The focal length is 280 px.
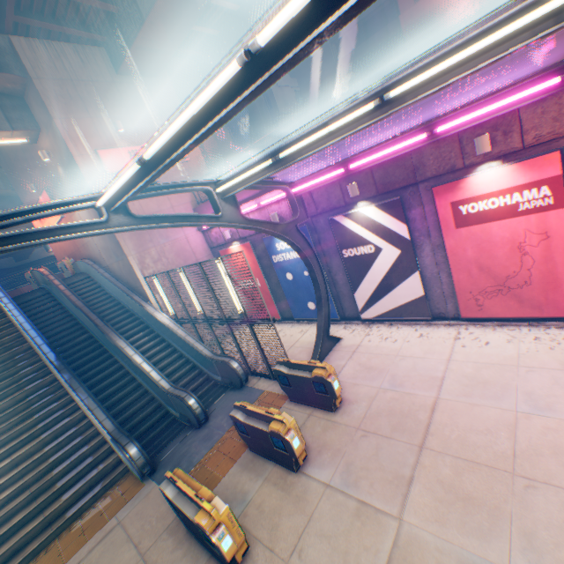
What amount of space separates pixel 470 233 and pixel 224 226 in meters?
6.91

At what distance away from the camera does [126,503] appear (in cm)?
748

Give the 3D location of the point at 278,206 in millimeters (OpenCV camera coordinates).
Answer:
(-166, -3160, 11828)

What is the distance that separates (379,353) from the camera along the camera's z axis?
946cm

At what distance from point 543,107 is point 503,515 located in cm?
808

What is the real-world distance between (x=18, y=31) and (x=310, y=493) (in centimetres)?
1903

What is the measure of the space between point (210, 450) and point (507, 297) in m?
9.65

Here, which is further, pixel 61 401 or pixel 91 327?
pixel 91 327

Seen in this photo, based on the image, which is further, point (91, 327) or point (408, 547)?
point (91, 327)

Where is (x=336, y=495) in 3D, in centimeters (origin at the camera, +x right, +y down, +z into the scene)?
(110, 432, 570)

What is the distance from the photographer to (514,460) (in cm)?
513

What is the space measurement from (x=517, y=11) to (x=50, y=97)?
15140mm

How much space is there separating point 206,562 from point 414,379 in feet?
20.6

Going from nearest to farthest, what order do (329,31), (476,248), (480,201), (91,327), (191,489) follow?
(329,31), (191,489), (480,201), (476,248), (91,327)

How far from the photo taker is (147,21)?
10.9m

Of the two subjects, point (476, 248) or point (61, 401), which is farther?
point (61, 401)

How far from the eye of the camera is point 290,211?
11.5 meters

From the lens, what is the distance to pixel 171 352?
1254 centimetres

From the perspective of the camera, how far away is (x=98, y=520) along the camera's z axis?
7312 millimetres

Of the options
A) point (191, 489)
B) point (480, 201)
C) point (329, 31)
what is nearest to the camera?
point (329, 31)

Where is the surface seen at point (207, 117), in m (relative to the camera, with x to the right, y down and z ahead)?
(-0.85, -1.89, 3.24)

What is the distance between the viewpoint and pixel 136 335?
42.7ft

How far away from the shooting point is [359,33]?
81.3 feet
